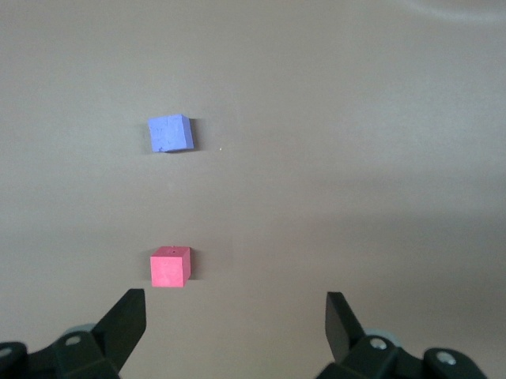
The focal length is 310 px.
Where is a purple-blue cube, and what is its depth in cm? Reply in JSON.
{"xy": [171, 130], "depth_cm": 53.7}
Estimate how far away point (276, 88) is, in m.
0.58
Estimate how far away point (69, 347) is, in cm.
10.0
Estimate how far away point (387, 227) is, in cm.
60.6
